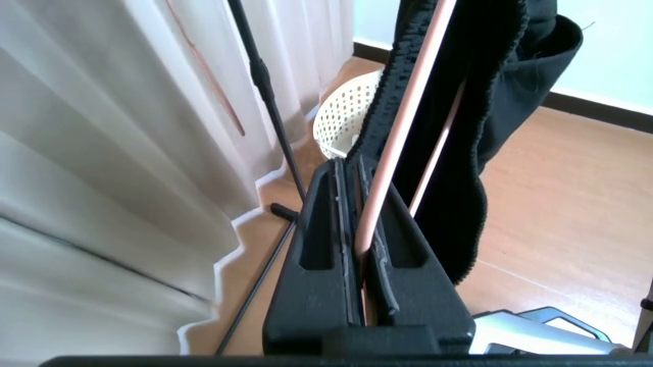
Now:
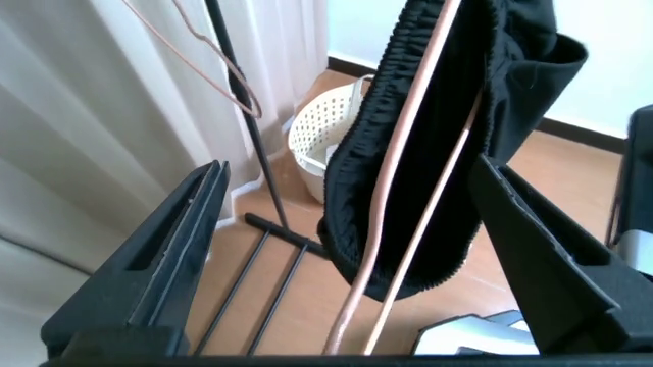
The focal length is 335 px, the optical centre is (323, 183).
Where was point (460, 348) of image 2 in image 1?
[491, 344]
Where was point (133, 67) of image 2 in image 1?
[158, 60]
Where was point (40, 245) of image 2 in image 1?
[77, 235]
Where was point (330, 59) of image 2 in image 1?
[355, 45]
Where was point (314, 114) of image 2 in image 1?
[339, 103]
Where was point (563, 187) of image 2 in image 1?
[608, 175]
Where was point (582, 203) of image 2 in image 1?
[629, 193]
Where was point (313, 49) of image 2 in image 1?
[339, 34]
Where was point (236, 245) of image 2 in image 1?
[262, 235]
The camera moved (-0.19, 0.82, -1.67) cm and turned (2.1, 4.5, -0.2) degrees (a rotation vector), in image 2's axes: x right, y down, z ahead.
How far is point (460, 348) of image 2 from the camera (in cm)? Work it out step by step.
Match in image 1: (491, 344)
Lens distortion: small
Without the rotation = (491, 344) rotated by (-2.1, -4.5, 0.2) degrees = (461, 354)
Parallax in y = 354 - 348 = 6 px, too small to triangulate
Depth by eye ≈ 87.3 cm
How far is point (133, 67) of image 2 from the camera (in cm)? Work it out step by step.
Match in image 1: (158, 60)
Lens distortion: small
Without the rotation = (158, 60) rotated by (-2.1, -4.5, 0.2) degrees = (127, 68)
Parallax in x = 127 - 133 = -6 px, too small to triangulate
Depth by eye ≈ 72.2 cm
